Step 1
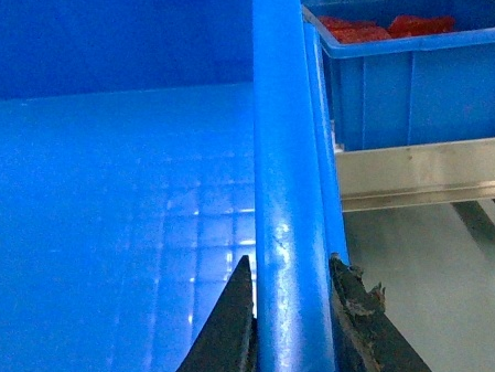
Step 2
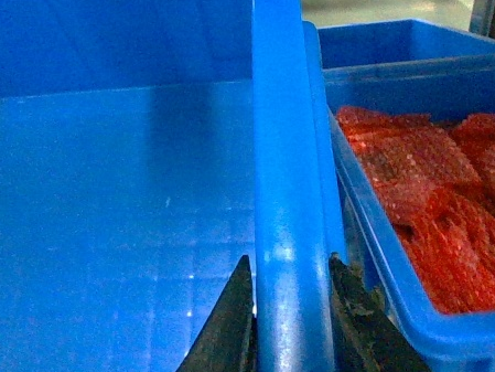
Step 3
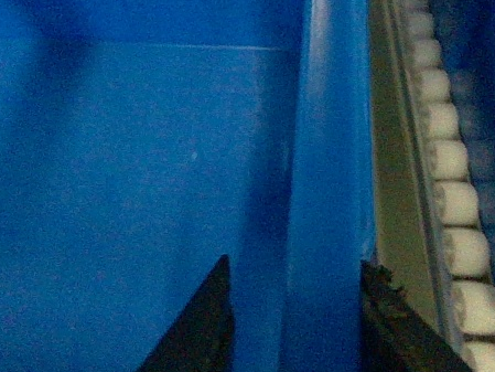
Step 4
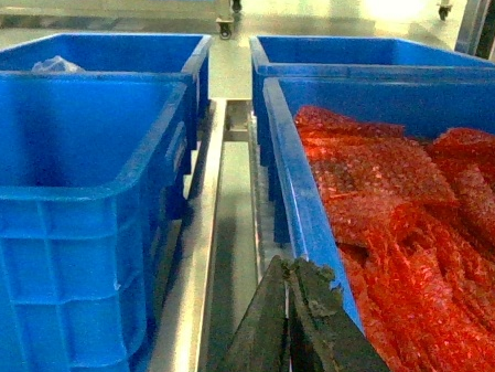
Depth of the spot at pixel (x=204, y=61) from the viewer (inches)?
Approximately 30.2 inches.
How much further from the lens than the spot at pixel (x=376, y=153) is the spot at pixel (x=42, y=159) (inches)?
The gap is 3.4 inches.
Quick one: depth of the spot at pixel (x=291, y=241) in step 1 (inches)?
Roughly 3.9 inches from the viewpoint.
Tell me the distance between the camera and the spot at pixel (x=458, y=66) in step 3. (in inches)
It's about 13.7 inches away.
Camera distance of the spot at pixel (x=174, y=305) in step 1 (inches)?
It's roughly 9.8 inches from the lens.
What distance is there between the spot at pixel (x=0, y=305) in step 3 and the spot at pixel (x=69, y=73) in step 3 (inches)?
That's roughly 6.5 inches.
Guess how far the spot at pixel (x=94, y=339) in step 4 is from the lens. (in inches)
Maybe 12.1 inches.
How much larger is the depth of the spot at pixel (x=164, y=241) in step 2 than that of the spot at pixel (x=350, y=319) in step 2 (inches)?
By about 7.3 inches.
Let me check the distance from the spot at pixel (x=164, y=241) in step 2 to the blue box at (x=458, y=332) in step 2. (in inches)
About 6.8 inches apart.
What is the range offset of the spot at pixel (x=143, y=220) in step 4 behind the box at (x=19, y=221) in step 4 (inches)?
2.4 inches.
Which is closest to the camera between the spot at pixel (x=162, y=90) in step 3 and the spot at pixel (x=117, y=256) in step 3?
Going with the spot at pixel (x=117, y=256) in step 3.
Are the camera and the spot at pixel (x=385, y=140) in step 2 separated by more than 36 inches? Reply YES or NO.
NO.
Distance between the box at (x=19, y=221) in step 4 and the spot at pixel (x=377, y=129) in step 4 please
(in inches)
Roughly 16.8 inches.
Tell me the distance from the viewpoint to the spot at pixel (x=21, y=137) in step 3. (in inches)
Estimated at 11.9 inches.
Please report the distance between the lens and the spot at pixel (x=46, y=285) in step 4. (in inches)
That's 11.1 inches.
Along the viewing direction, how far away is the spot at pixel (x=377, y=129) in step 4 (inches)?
Depth: 21.8 inches.
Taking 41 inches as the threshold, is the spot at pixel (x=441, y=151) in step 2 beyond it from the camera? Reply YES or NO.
NO.
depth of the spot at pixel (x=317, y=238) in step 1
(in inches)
About 3.9 inches from the camera.
